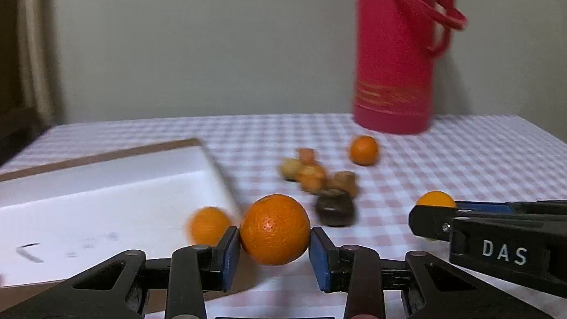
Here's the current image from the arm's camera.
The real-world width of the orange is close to 0.03 m.
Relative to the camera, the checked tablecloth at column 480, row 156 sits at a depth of 0.40 m.
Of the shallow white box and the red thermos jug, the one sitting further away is the red thermos jug.
